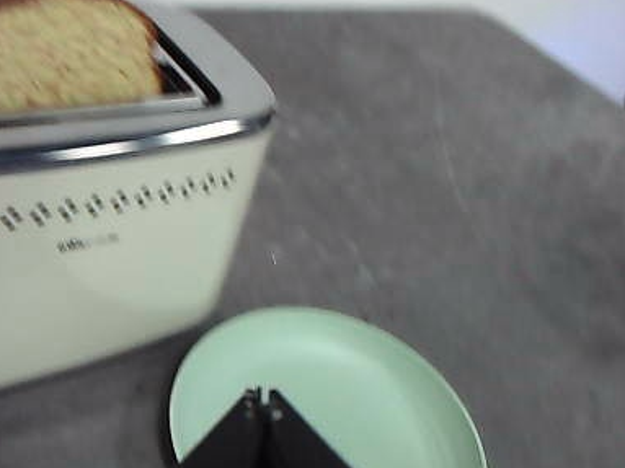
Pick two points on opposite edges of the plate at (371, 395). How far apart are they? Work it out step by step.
Actual size ≈ 20.6 cm
Opposite edges: (183, 362), (483, 459)
Size in pixels = √((483 - 183)² + (459 - 362)²) = 315 px
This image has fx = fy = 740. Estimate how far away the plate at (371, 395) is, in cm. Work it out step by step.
Depth = focal length × actual size / size in pixels = 740 × 20.6 / 315 = 48.4 cm
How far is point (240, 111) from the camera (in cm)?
38.9
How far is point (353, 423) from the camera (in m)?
0.487
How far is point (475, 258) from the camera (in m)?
0.657
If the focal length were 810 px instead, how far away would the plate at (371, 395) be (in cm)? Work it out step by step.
Depth = focal length × actual size / size in pixels = 810 × 20.6 / 315 = 53.0 cm
